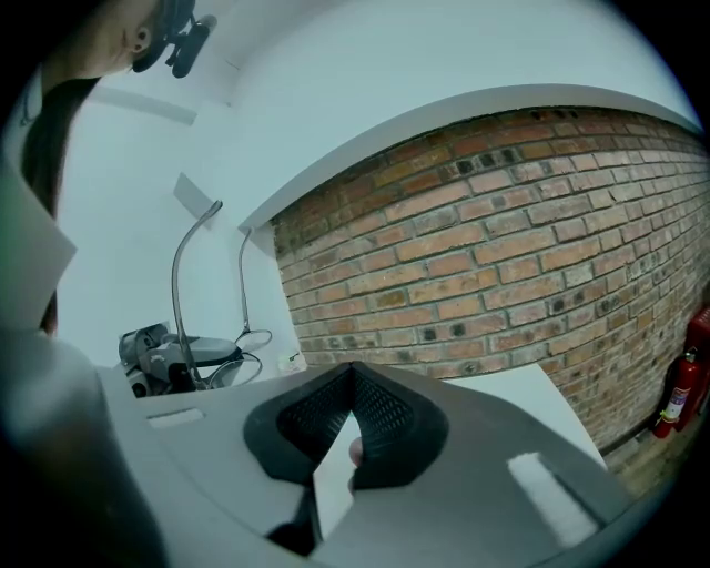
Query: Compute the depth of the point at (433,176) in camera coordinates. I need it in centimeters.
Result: around 39.0 cm
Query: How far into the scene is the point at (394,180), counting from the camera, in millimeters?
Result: around 436 mm
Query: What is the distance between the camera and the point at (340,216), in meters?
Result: around 0.520 m
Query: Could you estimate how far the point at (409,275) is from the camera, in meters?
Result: around 0.441 m
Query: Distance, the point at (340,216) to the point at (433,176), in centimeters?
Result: around 30.3 cm
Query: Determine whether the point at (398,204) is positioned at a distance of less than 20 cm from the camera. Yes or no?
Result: no
